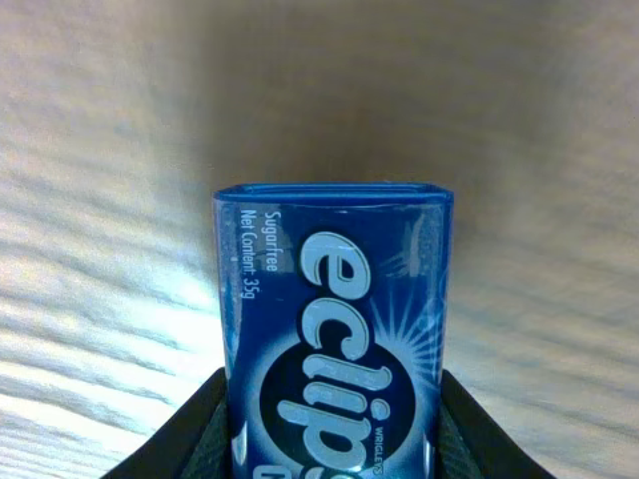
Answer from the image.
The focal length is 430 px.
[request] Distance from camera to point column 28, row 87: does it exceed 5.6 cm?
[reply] Yes.
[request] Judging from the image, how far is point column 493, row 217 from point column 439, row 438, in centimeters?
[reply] 5.5 cm.
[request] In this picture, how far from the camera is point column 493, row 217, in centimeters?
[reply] 10.5 cm.
